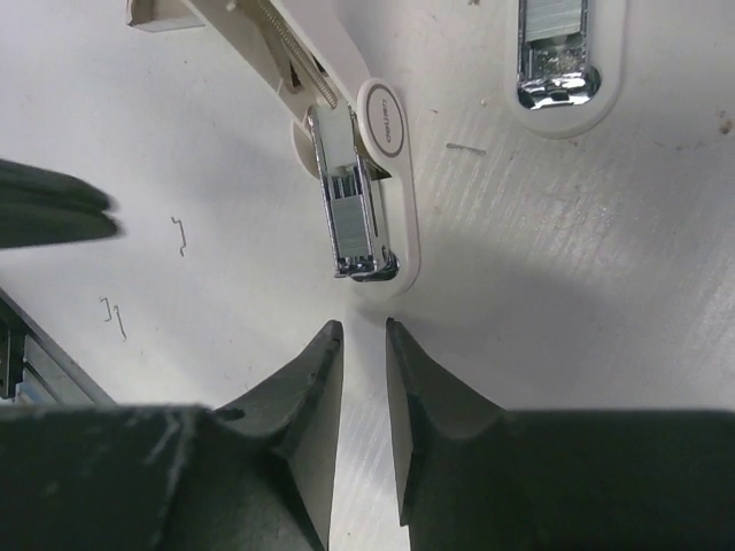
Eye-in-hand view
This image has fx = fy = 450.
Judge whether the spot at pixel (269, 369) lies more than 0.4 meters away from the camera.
No
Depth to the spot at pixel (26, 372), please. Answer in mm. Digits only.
332
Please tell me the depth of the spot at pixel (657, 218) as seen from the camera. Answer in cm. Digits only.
10.9
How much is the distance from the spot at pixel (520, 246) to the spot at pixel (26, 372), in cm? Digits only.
37.2
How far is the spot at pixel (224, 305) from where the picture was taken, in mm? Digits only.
198
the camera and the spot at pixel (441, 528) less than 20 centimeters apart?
Yes
